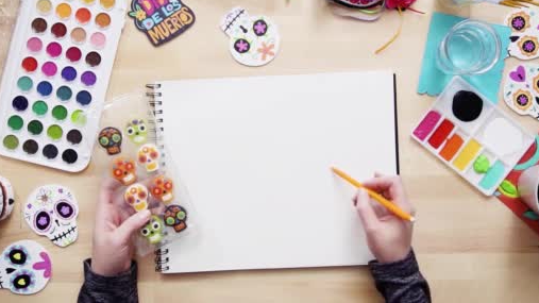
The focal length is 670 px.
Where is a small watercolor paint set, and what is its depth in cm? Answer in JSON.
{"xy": [57, 72], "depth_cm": 83.3}
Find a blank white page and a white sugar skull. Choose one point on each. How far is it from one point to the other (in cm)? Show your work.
Blank white page: pixel (275, 166), depth ≈ 82.7 cm
White sugar skull: pixel (20, 268), depth ≈ 82.6 cm
Gap in the image plane ≈ 33.7 cm
Depth gap = 82.7 - 82.6 = 0.1 cm
Distance = √(gap in the image plane² + depth gap²) = √(33.7² + 0.1²) = 33.7 cm
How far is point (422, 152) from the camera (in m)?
0.825
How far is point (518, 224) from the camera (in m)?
0.820
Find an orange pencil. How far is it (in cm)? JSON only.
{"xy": [375, 197], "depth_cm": 79.0}
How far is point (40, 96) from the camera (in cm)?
83.3
